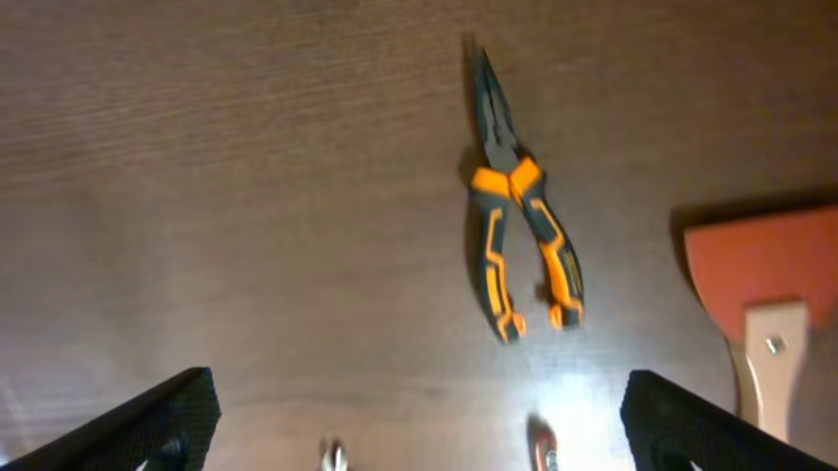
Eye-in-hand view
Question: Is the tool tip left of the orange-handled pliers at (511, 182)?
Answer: yes

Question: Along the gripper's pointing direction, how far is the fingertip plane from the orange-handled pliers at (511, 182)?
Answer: Roughly 15.3 cm.

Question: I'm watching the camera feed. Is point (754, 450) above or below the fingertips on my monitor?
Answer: Below.

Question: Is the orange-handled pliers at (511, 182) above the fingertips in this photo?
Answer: Yes.

